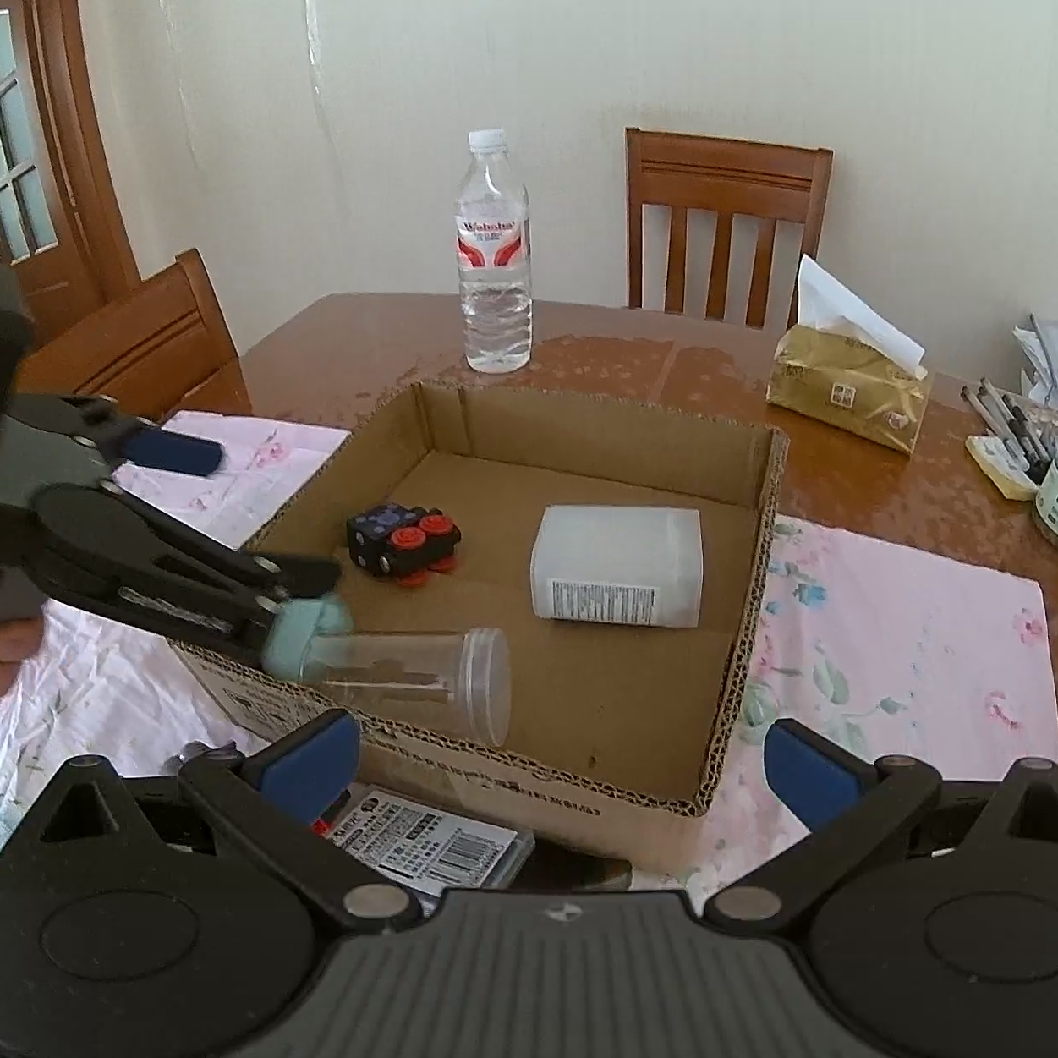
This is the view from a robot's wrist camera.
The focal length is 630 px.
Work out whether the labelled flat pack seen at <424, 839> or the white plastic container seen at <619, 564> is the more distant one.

The white plastic container

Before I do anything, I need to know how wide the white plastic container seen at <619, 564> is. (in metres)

Around 0.083 metres

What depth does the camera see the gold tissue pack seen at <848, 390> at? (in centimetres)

Around 44.9 centimetres

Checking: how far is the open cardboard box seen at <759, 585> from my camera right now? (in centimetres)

Around 26.6 centimetres

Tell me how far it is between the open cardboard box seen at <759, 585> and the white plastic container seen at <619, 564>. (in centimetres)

Around 7.0 centimetres

